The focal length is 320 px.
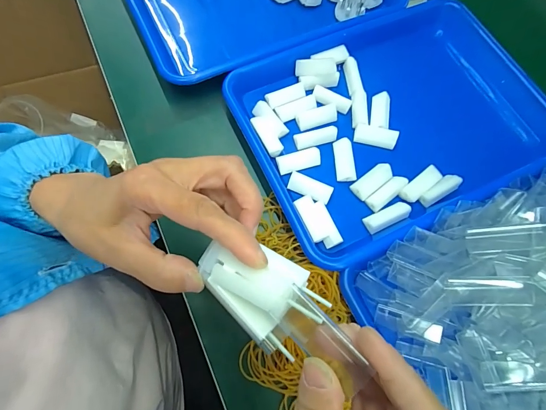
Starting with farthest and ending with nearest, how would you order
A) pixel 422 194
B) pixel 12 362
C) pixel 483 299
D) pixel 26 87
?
pixel 26 87 → pixel 422 194 → pixel 483 299 → pixel 12 362

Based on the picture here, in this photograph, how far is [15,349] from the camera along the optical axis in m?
0.20

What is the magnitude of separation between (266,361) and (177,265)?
15.9cm

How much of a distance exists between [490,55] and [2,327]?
0.54 meters

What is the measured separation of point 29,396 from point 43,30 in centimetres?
61.0

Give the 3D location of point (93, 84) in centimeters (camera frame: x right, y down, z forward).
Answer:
(-37.9, -25.3, 67.9)

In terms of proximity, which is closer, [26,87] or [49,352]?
[49,352]

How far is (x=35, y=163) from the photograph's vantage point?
23.9 centimetres

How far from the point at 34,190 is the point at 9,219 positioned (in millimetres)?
42

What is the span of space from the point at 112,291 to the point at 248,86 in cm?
27.0

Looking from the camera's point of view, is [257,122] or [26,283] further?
[257,122]

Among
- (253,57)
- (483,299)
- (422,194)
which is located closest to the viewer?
(483,299)

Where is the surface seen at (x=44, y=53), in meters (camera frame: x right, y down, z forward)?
(-0.424, -0.281, 0.597)

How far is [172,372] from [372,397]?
30.8 centimetres

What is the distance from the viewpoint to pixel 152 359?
330 millimetres

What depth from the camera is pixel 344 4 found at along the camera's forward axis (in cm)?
41.2

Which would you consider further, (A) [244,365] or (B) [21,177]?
(A) [244,365]

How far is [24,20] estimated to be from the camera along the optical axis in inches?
20.96

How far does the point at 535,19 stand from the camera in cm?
111.7

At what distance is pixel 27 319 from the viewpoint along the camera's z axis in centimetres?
21.1

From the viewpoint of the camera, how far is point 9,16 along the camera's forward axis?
20.46 inches

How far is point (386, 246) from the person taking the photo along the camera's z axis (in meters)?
0.31

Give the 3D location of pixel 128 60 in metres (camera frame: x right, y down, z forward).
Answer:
(-0.288, -0.288, 0.641)
